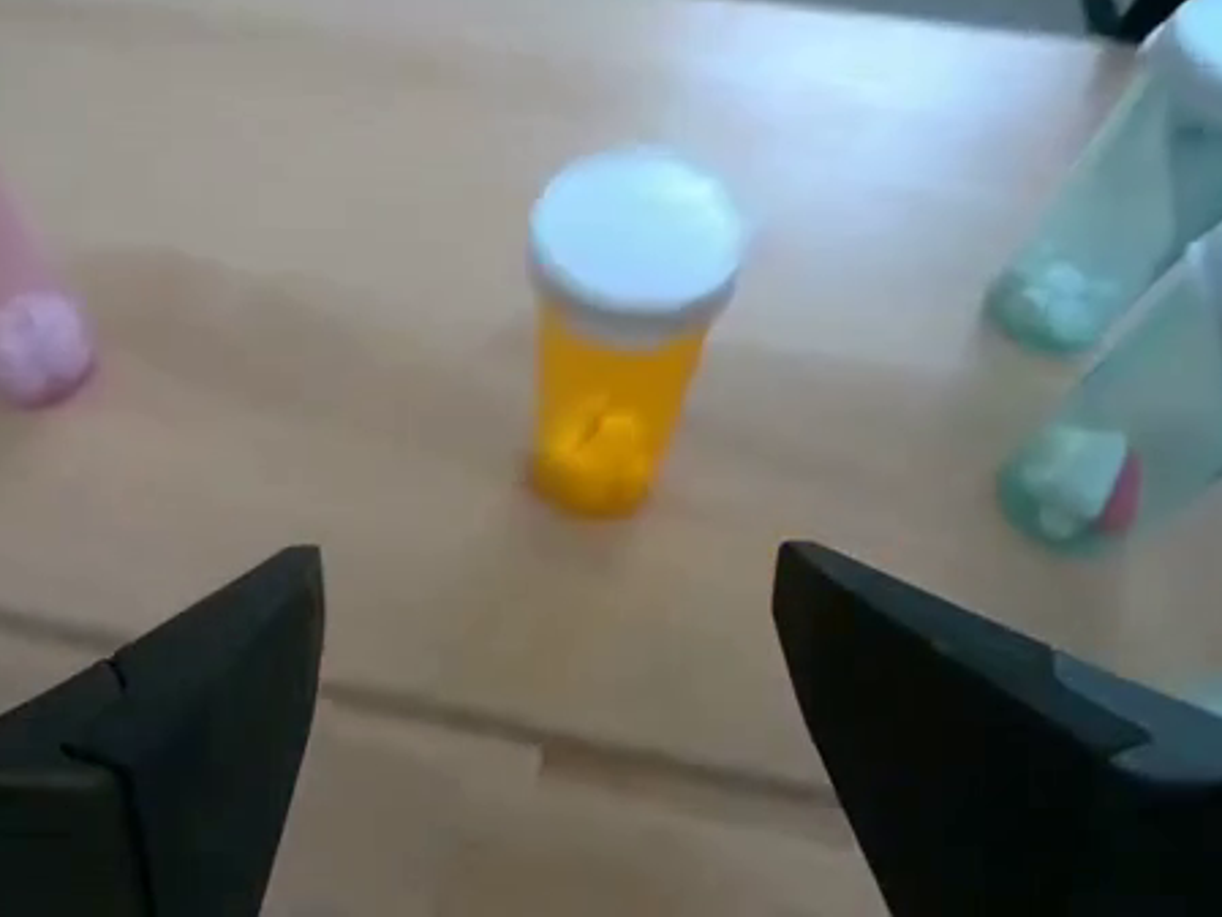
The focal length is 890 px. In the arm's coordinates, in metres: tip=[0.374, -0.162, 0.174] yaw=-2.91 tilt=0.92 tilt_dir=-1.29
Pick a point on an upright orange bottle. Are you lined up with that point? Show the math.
Upright orange bottle: pixel (624, 327)
Spot straight below the gripper: (561, 668)
Error right in the image ≈ 0.007 m
Error up in the image ≈ 0.023 m
Image right, in the arm's axes = (cos(yaw), sin(yaw)) = (cos(-2.91), sin(-2.91)) = (-0.973, -0.230)
Image up, in the arm's axes = (-sin(yaw), cos(yaw)) = (0.230, -0.973)
Move = error right × image right + error up × image up = 0.007 × (-0.973, -0.230) + 0.023 × (0.230, -0.973) = (-0.002, -0.024) m
Target = tip + move = (0.374, -0.162) + (-0.002, -0.024) = (0.372, -0.186) m
Length of the move = √((-0.002)² + (-0.024)²) = 0.024 m
Lined up (within 0.02 m)? 0.024 ≥ 0.02, so no
